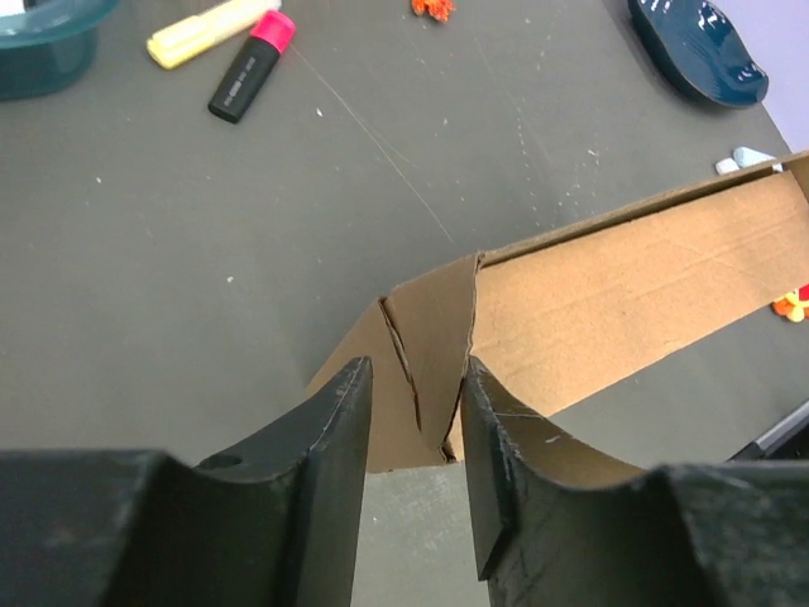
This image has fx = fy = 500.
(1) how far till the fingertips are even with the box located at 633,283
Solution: Around 0.060 metres forward.
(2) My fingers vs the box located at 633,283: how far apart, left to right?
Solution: Around 0.093 metres right.
